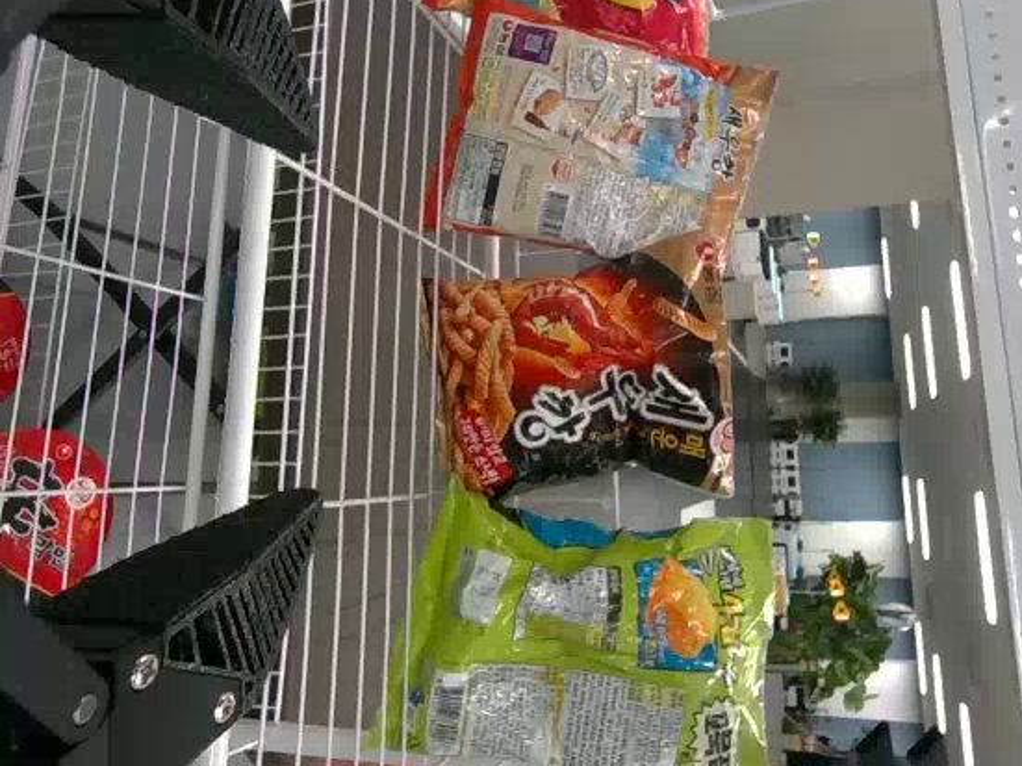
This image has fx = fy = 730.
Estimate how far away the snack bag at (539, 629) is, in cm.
46.3
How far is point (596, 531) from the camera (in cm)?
47.9
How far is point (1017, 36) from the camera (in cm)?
49.6
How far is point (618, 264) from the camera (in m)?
0.503
